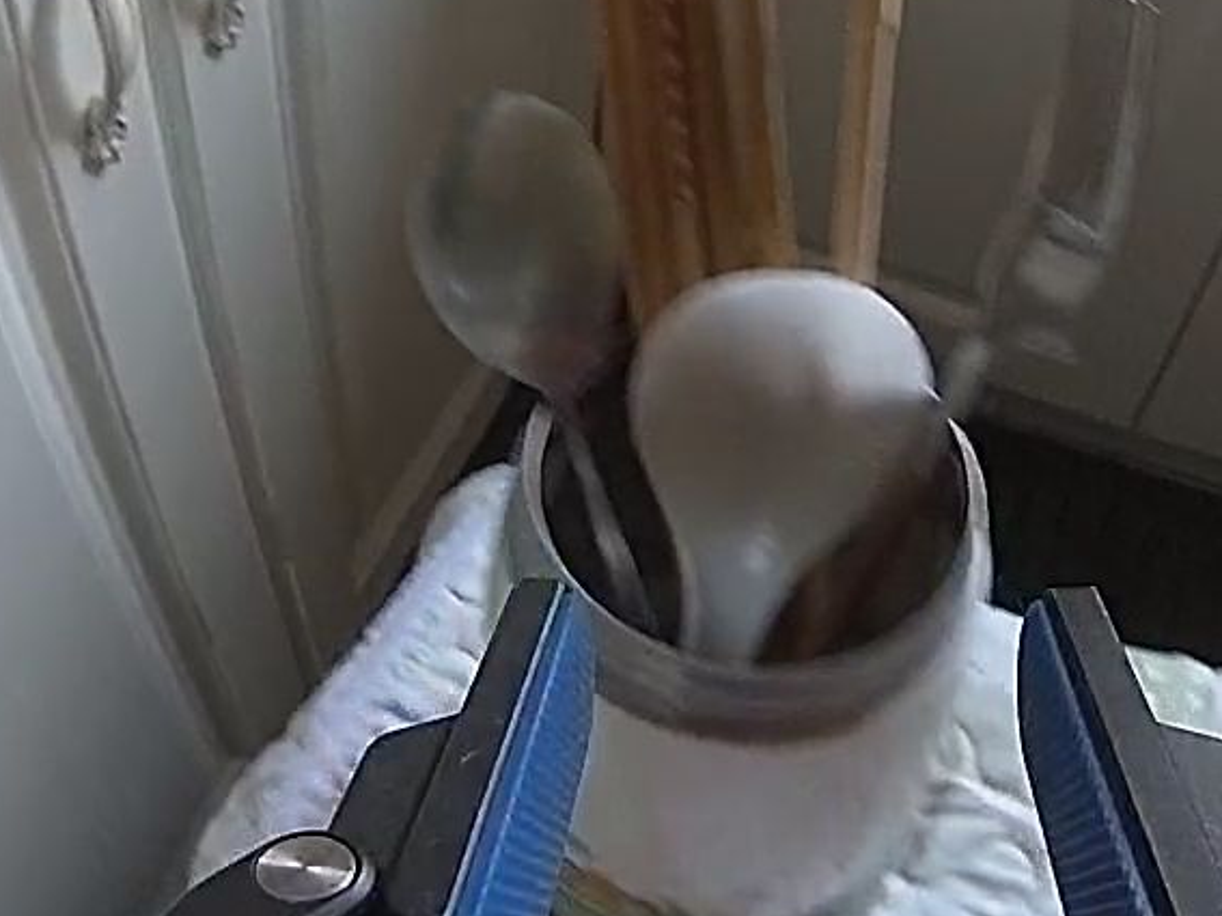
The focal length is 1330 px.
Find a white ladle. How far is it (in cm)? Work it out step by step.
Position in the image: (785, 393)
Edges: (639, 354), (851, 527)
Apparent size = √((851 − 639)² + (527 − 354)²) = 274 px
Real size ≈ 5.1 cm
Depth = focal length × real size ÷ apparent size = 1330 × 5.1 ÷ 274 = 24.8 cm
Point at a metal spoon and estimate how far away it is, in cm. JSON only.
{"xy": [509, 218], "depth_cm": 23.5}
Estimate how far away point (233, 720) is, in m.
0.634
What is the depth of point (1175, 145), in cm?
85.1
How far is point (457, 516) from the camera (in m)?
0.378
